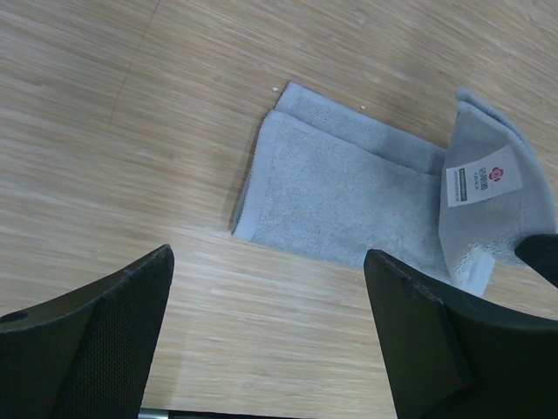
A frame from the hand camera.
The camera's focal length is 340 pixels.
Estimate how far the surface at (92, 182) lies from the surface at (485, 312) in the physical scene. Tell me briefly.
Estimated: 10.4 inches.
Compute the depth of the towel at (348, 192) in camera coordinates. Tell me briefly.
Roughly 12.4 inches from the viewpoint.
Please tell me the depth of the surface at (443, 69) as seen from the camera. Answer in a sentence.
The camera is 12.6 inches from the surface at (443, 69).
Please compute the straight-line distance between the towel at (348, 192) and the surface at (221, 351). Tell me briefly.
Around 7.3 inches.
Estimate how far from the lens the surface at (221, 351) is. Tell me briefly.
Roughly 12.3 inches from the viewpoint.
How far is the surface at (178, 140) from me, looking through this camera? Tell me briefly.
Roughly 10.5 inches from the viewpoint.
Nearer to camera: the surface at (62, 100), or the surface at (98, 298)? Answer in a sentence.
The surface at (98, 298) sits closer.
